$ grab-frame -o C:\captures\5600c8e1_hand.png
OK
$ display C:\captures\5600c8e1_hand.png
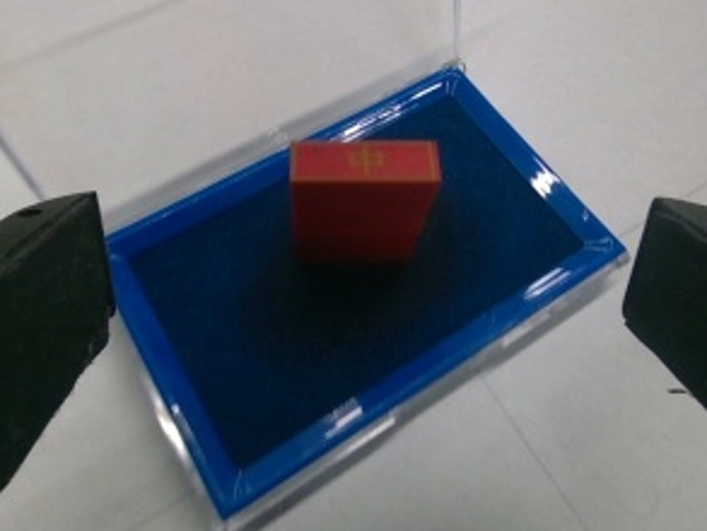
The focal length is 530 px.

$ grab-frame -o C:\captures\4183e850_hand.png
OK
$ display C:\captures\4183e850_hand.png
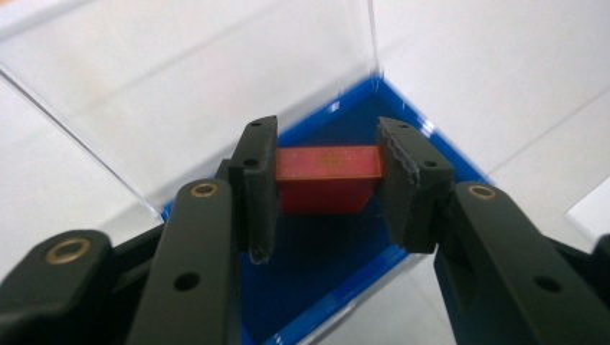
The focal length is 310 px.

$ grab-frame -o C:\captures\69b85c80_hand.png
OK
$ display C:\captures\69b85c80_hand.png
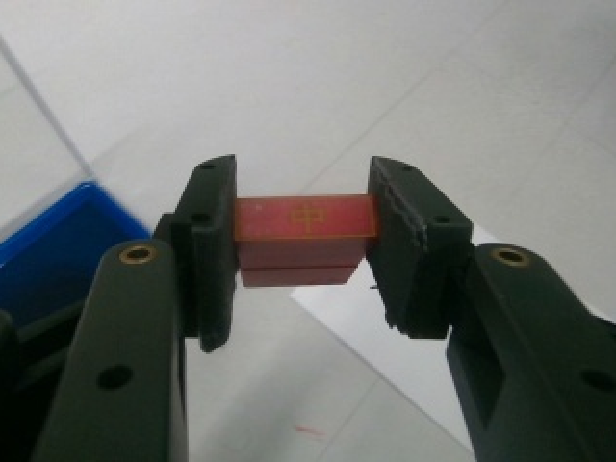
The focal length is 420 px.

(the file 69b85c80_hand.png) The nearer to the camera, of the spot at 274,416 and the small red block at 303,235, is the small red block at 303,235.
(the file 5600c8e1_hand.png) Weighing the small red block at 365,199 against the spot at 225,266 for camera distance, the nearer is the small red block at 365,199.
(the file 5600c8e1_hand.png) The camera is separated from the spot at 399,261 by fifteen centimetres.
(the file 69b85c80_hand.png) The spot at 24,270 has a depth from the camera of eighteen centimetres.
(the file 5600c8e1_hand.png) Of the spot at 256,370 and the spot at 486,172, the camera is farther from the spot at 486,172.
